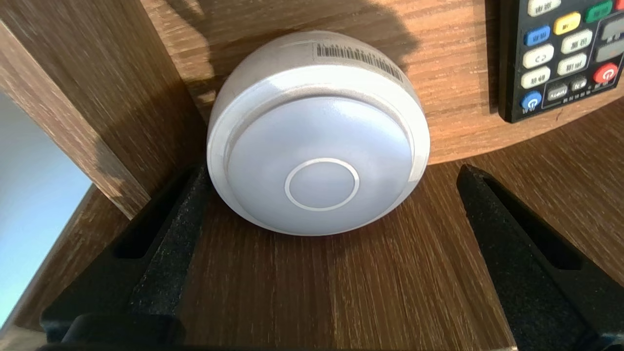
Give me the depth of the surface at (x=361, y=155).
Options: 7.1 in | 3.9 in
3.9 in
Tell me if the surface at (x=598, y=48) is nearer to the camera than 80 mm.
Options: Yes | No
No
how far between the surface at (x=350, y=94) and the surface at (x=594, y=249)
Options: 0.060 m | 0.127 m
0.127 m
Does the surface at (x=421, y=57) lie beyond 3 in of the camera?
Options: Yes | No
Yes
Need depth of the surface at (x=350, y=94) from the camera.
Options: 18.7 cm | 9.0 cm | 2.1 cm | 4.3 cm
9.0 cm
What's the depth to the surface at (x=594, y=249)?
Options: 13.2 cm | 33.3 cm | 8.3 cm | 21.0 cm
13.2 cm
